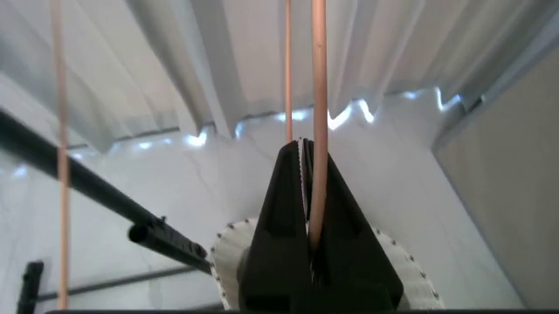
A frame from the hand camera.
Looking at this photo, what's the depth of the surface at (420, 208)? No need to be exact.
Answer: 43 in
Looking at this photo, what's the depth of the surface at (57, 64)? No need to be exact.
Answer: 36 in
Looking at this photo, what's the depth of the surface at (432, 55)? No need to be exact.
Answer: 46 in
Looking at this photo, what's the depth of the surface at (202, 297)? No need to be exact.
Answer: 38 in
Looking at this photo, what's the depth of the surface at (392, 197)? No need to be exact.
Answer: 44 in
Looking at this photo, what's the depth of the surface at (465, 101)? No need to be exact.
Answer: 50 in
